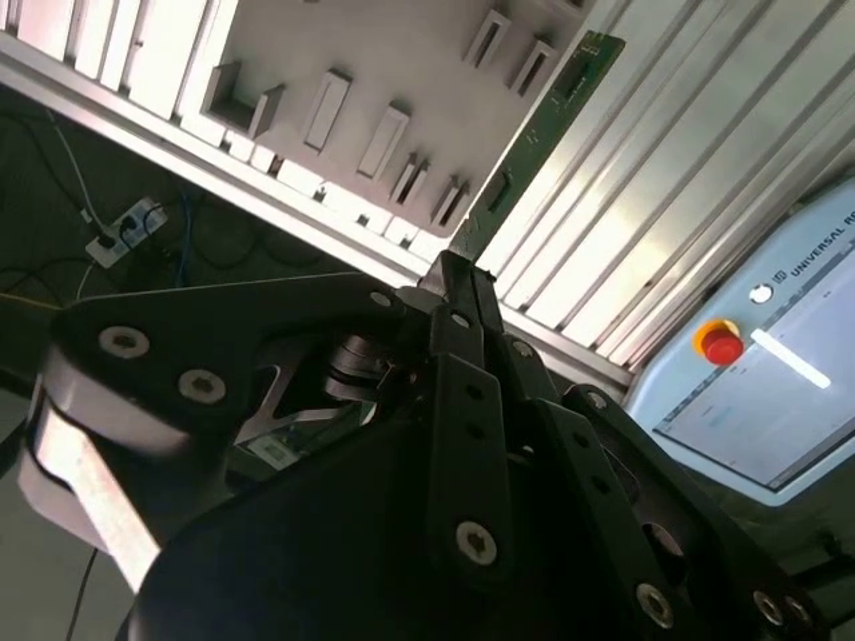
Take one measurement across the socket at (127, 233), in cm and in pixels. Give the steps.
Physical span ≈ 7.7 cm
Opposite edges: (116, 220), (137, 245)
Apparent span = √((137 − 116)² + (245 − 220)²) = 33 px
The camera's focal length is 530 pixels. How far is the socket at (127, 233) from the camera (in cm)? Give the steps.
Depth = focal length × physical span / apparent span = 530 × 7.7 / 33 = 123.7 cm
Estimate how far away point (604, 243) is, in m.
0.437
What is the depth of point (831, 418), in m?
0.485
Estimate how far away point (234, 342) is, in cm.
8.5
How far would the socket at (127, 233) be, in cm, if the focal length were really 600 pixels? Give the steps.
Depth = focal length × physical span / apparent span = 600 × 7.7 / 33 = 140.0 cm
